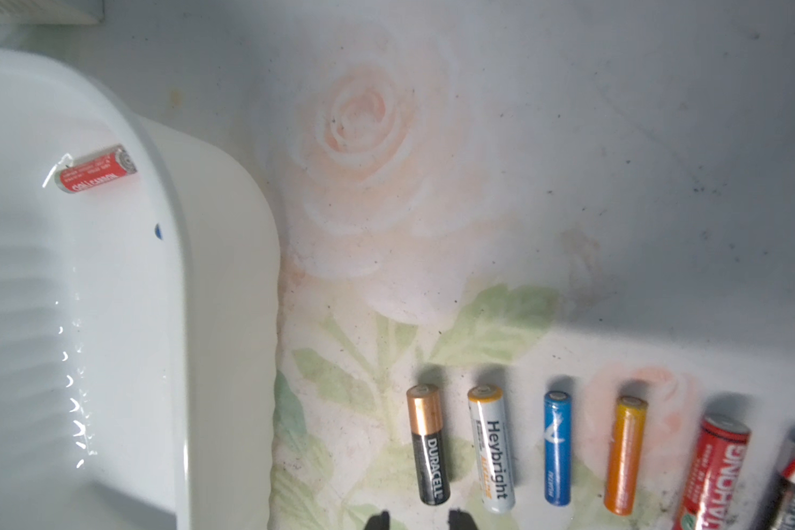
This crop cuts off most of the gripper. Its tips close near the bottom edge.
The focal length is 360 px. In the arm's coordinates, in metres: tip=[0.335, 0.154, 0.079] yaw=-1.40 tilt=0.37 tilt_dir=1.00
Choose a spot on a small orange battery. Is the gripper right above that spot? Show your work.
Small orange battery: pixel (632, 408)
Spot straight below the gripper: (452, 409)
Offset right in the image ≈ 0.067 m
Offset up in the image ≈ 0.013 m
Image right, in the arm's axes = (cos(yaw), sin(yaw)) = (cos(-1.40), sin(-1.40)) = (0.170, -0.985)
Image up, in the arm's axes = (-sin(yaw), cos(yaw)) = (0.985, 0.170)
Move = offset right × image right + offset up × image up = 0.067 × (0.170, -0.985) + 0.013 × (0.985, 0.170) = (0.024, -0.064) m
Goal = tip + move = (0.335, 0.154) + (0.024, -0.064) = (0.359, 0.090) m
Distance to move = √(0.024² + (-0.064)²) = 0.068 m
Lined up (within 0.02 m)? 0.068 ≥ 0.02, so no
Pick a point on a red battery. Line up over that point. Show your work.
Red battery: pixel (721, 448)
Spot straight below the gripper: (452, 409)
Offset right in the image ≈ 0.095 m
Offset up in the image ≈ 0.003 m
Image right, in the arm's axes = (cos(yaw), sin(yaw)) = (cos(-1.40), sin(-1.40)) = (0.170, -0.985)
Image up, in the arm's axes = (-sin(yaw), cos(yaw)) = (0.985, 0.170)
Move = offset right × image right + offset up × image up = 0.095 × (0.170, -0.985) + 0.003 × (0.985, 0.170) = (0.019, -0.093) m
Goal = tip + move = (0.335, 0.154) + (0.019, -0.093) = (0.354, 0.061) m
Distance to move = √(0.019² + (-0.093)²) = 0.095 m
Lined up already (within 0.02 m)? 0.095 ≥ 0.02, so no
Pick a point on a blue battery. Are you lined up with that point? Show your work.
Blue battery: pixel (557, 401)
Spot straight below the gripper: (452, 409)
Offset right in the image ≈ 0.042 m
Offset up in the image ≈ 0.012 m
Image right, in the arm's axes = (cos(yaw), sin(yaw)) = (cos(-1.40), sin(-1.40)) = (0.170, -0.985)
Image up, in the arm's axes = (-sin(yaw), cos(yaw)) = (0.985, 0.170)
Move = offset right × image right + offset up × image up = 0.042 × (0.170, -0.985) + 0.012 × (0.985, 0.170) = (0.019, -0.039) m
Goal = tip + move = (0.335, 0.154) + (0.019, -0.039) = (0.354, 0.115) m
Distance to move = √(0.019² + (-0.039)²) = 0.043 m
Lined up (within 0.02 m)? 0.043 ≥ 0.02, so no
